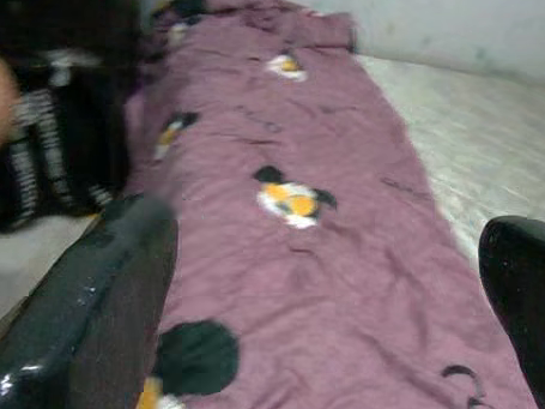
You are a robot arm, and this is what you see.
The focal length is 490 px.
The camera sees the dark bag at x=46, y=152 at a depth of 1.04m.
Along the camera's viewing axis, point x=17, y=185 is 1.03m out.
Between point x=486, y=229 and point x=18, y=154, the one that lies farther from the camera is point x=18, y=154.
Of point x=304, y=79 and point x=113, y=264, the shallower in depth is point x=113, y=264.
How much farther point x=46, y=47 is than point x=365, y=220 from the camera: 0.22m.
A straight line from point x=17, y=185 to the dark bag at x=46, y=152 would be 0.09m long.
